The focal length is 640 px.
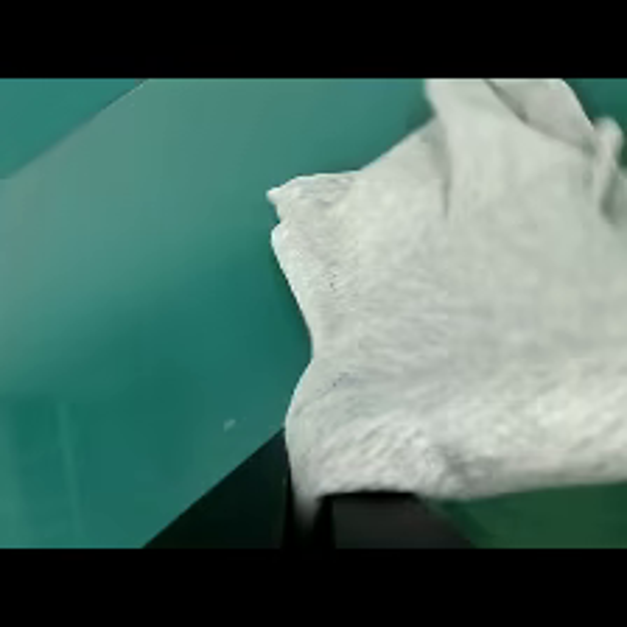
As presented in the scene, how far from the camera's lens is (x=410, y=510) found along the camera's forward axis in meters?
0.114

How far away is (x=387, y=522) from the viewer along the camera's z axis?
110 mm
